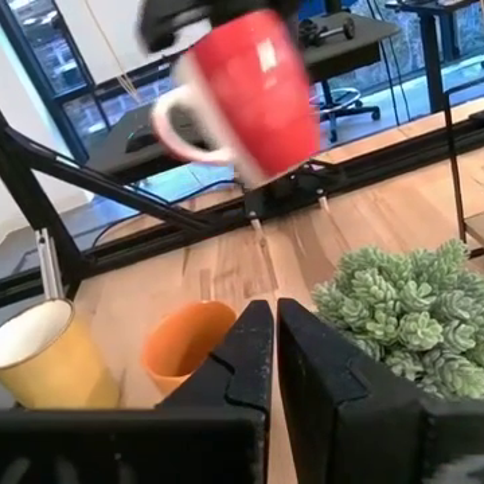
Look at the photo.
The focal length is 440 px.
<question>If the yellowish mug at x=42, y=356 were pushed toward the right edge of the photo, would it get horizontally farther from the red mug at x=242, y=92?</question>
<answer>No.</answer>
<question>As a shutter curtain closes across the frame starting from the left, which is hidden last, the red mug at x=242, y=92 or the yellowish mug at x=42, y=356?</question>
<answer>The red mug.</answer>
